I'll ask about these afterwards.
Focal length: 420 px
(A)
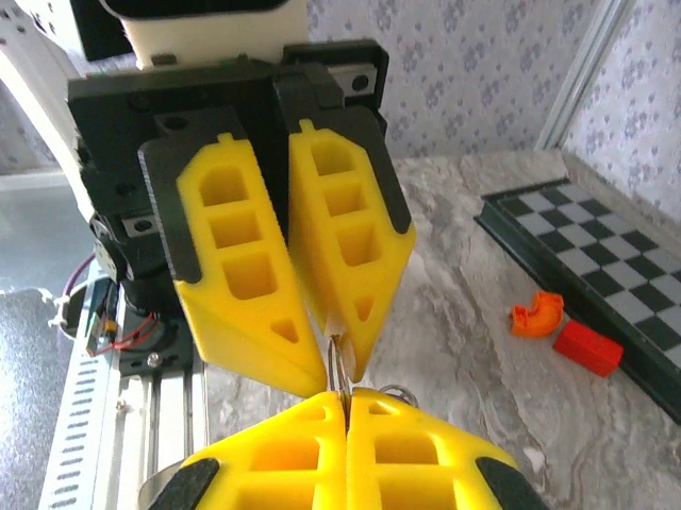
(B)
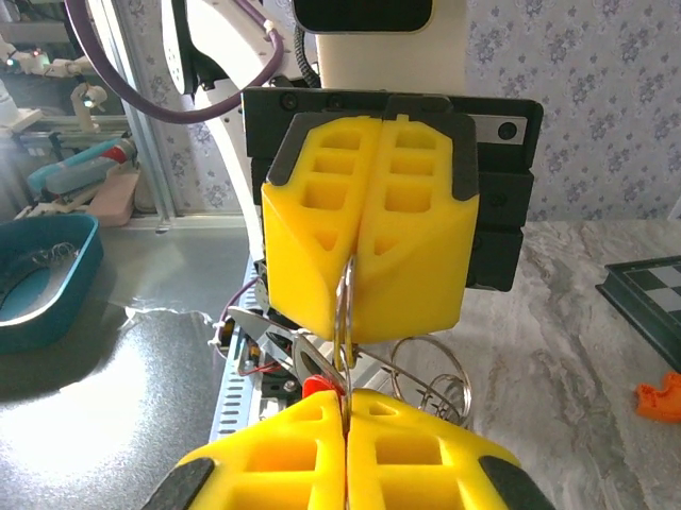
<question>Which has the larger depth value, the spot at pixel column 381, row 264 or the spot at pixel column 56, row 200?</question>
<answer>Of the spot at pixel column 381, row 264 and the spot at pixel column 56, row 200, the one farther from the camera is the spot at pixel column 56, row 200.</answer>
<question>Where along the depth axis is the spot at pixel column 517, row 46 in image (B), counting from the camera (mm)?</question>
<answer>The distance from the camera to the spot at pixel column 517, row 46 in image (B) comes out to 638 mm.</answer>
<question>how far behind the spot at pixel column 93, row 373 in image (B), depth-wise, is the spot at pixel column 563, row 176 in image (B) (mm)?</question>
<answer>From the camera, the spot at pixel column 563, row 176 in image (B) is more distant than the spot at pixel column 93, row 373 in image (B) by 274 mm.</answer>
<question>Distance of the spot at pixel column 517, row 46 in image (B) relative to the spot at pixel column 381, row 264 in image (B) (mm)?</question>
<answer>The vector from the spot at pixel column 381, row 264 in image (B) to the spot at pixel column 517, row 46 in image (B) has a length of 697 mm.</answer>
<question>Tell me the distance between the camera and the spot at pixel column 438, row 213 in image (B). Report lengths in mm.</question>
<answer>Relative to the camera, the spot at pixel column 438, row 213 in image (B) sits at a depth of 90 mm.</answer>
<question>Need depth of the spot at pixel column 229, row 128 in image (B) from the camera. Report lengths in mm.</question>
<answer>The camera depth at the spot at pixel column 229, row 128 in image (B) is 432 mm.</answer>
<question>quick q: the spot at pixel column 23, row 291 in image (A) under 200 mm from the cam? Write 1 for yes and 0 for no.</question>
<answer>0</answer>
